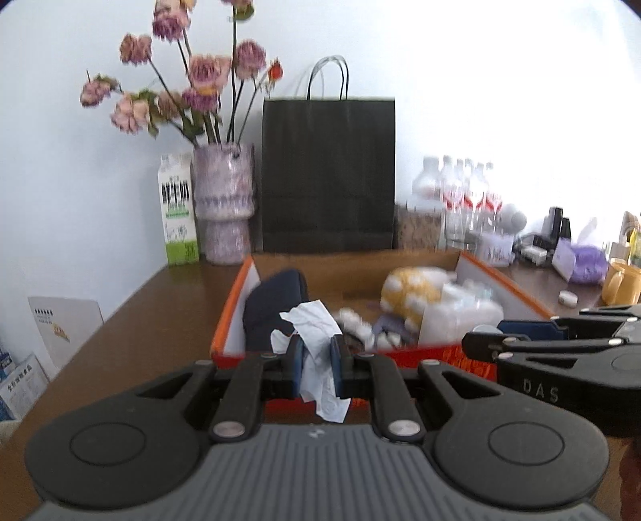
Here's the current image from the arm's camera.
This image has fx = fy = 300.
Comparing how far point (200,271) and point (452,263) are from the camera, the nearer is point (452,263).
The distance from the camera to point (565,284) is 19 inches.
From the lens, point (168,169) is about 21 inches away.
